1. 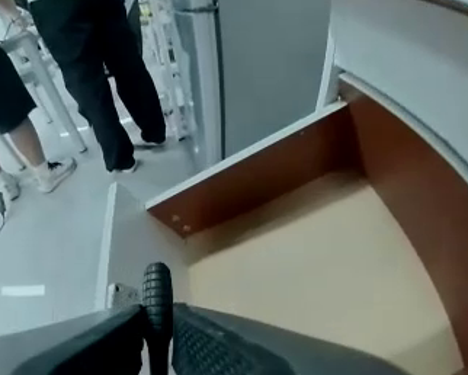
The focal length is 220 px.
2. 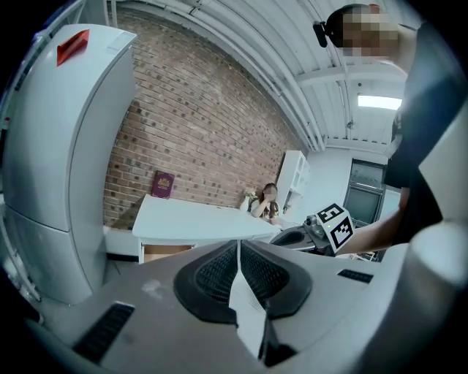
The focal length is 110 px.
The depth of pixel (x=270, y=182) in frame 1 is 302 millimetres.
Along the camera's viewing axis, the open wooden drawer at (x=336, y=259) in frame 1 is 252 millimetres out.
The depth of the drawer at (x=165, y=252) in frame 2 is 543 millimetres.
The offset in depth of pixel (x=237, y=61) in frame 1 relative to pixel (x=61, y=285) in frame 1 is -82 millimetres.
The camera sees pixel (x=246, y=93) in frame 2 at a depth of 1151 millimetres.
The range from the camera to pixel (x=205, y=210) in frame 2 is 979 millimetres.
